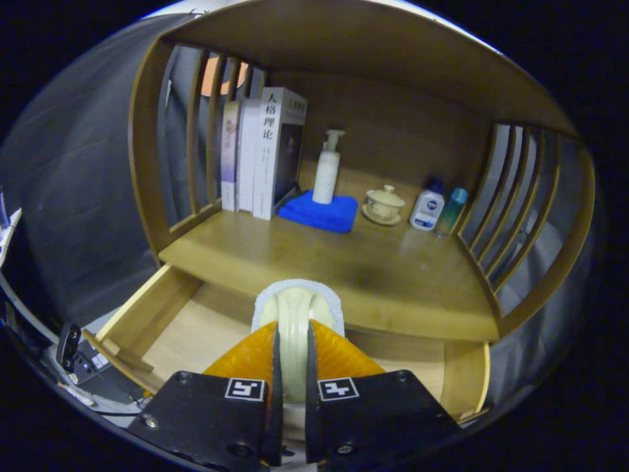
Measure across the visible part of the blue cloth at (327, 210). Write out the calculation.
True size: about 13.0 cm
Edges: (289, 201), (354, 217)
Apparent size = sqrt((354 - 289)^2 + (217 - 201)^2) = 67 px
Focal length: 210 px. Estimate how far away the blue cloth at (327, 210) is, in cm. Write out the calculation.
Distance from the camera = focal length * true size / apparent size = 210 * 13.0 / 67 = 40.7 cm
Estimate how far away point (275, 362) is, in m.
0.09
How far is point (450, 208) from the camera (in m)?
0.36
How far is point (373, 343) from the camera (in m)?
0.29
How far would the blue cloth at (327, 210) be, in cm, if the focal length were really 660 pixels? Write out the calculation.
Distance from the camera = focal length * true size / apparent size = 660 * 13.0 / 67 = 128.1 cm
